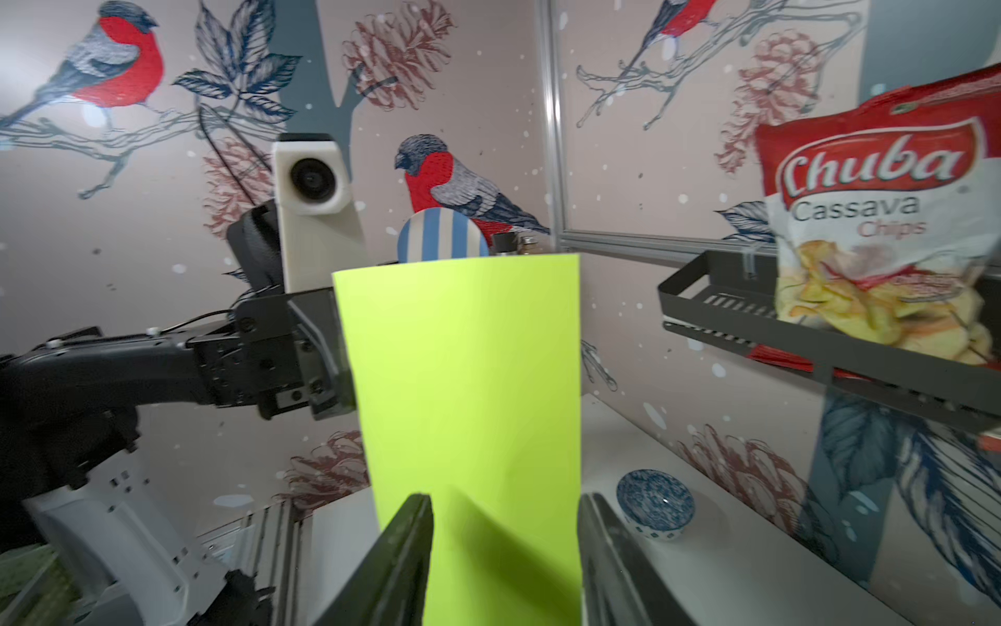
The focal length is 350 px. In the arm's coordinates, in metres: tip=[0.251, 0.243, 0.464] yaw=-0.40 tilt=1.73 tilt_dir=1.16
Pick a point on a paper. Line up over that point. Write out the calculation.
Paper: at (464, 331)
Where the gripper would land: (504, 512)
Error right in the picture ~ -0.007 m
Error up in the picture ~ 0.010 m
Picture right, in the arm's axes = (cos(yaw), sin(yaw)) = (cos(-0.40), sin(-0.40)) = (0.921, -0.389)
Picture up, in the arm's axes = (-sin(yaw), cos(yaw)) = (0.389, 0.921)
Move = error right * picture right + error up * picture up = -0.007 * (0.921, -0.389) + 0.010 * (0.389, 0.921) = (-0.003, 0.012) m
New position = tip + move = (0.251, 0.243) + (-0.003, 0.012) = (0.248, 0.255) m
Distance to move = sqrt((-0.003)**2 + 0.012**2) = 0.012 m
Lined up before moving (within 0.02 m)? 0.012 < 0.02, so yes
